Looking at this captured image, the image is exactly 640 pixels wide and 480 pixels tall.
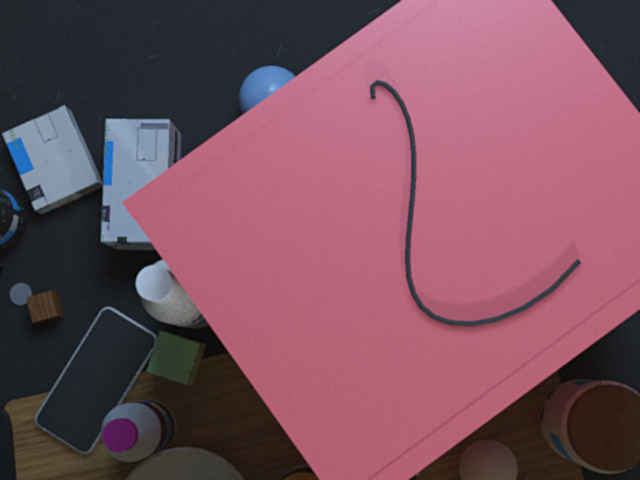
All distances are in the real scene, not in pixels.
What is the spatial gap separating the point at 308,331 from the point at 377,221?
3.39 inches

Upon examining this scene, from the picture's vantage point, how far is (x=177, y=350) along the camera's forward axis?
1139 millimetres

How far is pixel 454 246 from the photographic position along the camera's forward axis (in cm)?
75.7

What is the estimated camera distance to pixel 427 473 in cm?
115.7

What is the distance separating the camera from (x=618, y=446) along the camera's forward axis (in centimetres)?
100.6

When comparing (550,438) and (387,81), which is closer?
(387,81)

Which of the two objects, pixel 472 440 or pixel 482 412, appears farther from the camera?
pixel 472 440

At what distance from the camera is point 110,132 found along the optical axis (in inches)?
44.59

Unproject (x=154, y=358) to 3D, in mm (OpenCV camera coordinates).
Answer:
(-165, 118, 1139)

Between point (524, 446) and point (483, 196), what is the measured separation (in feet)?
1.55

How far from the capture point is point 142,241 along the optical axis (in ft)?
3.67

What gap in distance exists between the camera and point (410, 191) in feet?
2.49

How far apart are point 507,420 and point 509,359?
43.1 cm

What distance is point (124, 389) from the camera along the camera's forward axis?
1.17 meters

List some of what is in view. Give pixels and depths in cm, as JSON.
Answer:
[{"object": "bottle", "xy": [138, 430], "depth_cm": 104.2}]

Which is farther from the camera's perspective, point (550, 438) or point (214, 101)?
point (214, 101)

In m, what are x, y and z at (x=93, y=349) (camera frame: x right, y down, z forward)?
(-0.233, 0.113, 1.177)

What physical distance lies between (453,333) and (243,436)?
471mm
